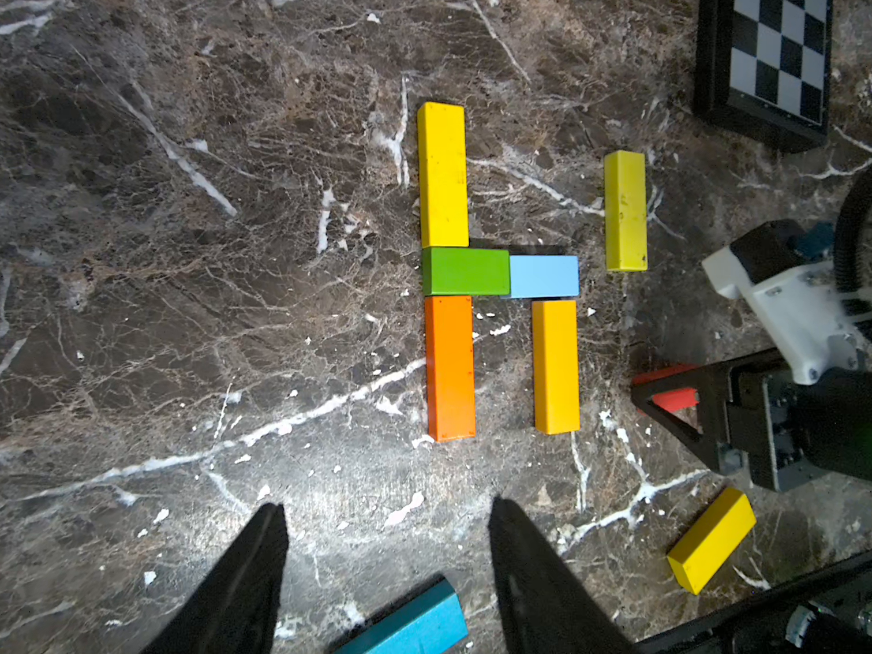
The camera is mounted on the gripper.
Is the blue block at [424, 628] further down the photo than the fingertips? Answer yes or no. Yes
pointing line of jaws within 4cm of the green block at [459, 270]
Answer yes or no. No
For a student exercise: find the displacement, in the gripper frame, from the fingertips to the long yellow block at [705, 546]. Right by 27cm / down by 23cm / forward by 14cm
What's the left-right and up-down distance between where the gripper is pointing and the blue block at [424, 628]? Right by 3cm / down by 20cm
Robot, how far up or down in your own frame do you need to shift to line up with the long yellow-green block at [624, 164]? Up by 4cm
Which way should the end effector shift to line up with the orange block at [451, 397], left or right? Right
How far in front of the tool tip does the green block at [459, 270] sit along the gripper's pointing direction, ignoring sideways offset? 18cm
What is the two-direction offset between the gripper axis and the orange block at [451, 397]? Right by 5cm / down by 8cm
